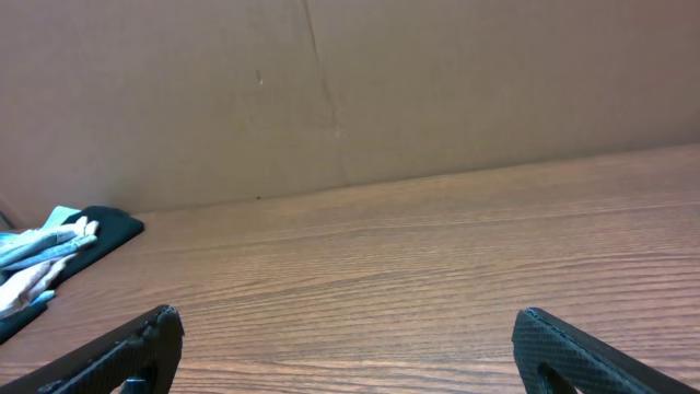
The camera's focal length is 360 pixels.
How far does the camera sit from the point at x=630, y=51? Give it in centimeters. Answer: around 49.0 centimeters
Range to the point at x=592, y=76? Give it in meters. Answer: around 0.512 meters
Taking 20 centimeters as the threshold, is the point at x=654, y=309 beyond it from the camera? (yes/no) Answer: yes
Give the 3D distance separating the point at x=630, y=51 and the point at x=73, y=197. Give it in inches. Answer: around 41.3 inches
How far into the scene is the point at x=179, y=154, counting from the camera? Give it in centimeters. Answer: around 66.4 centimeters
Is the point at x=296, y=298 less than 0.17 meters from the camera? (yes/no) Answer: no
